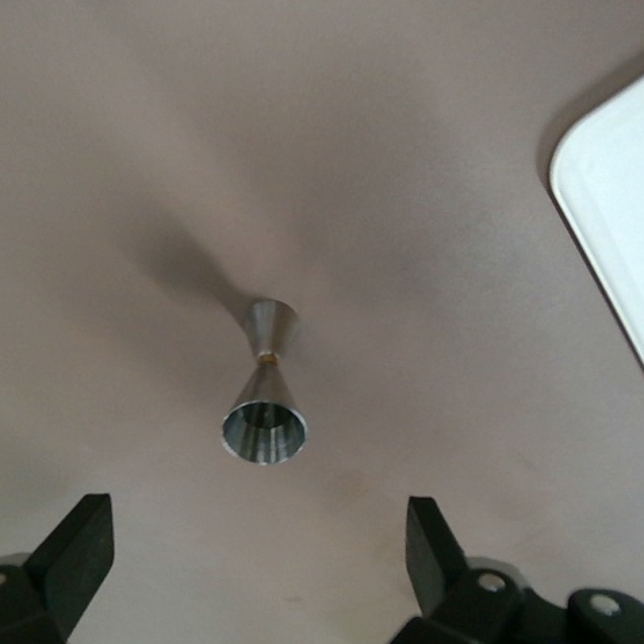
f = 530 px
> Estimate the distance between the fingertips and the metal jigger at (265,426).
146 mm
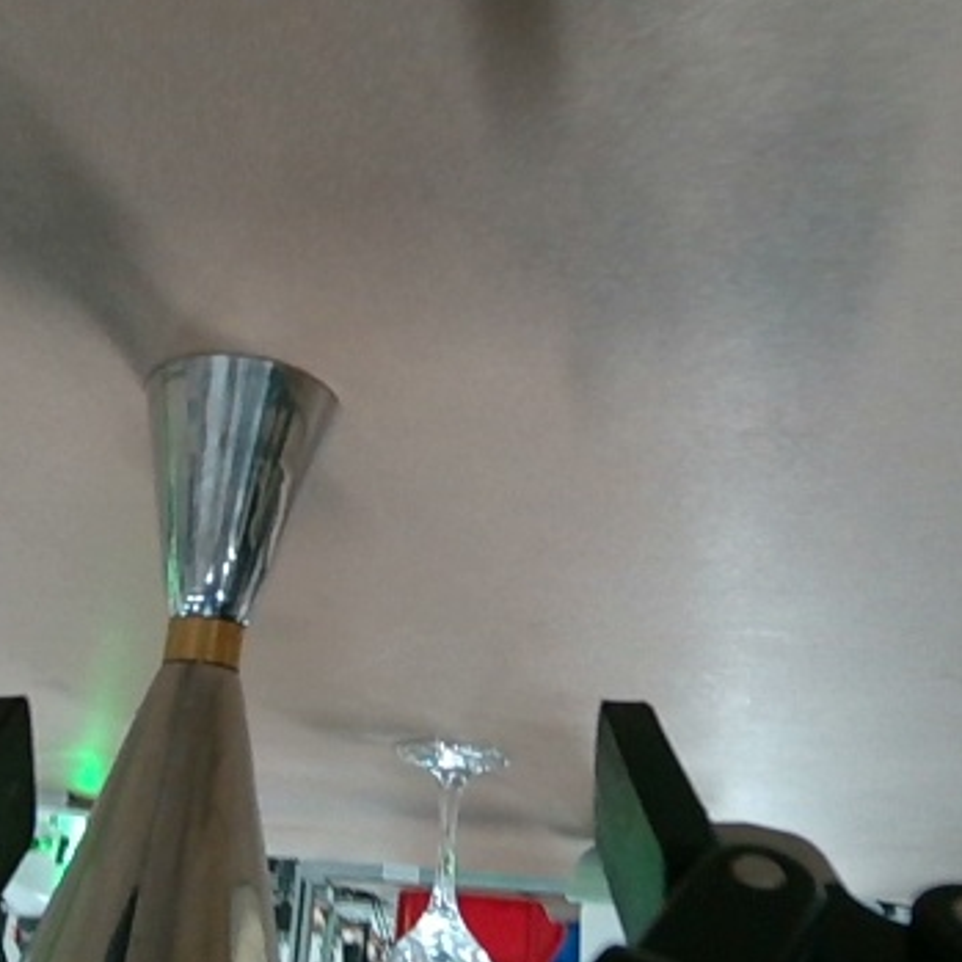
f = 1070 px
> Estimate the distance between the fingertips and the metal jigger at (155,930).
33 mm
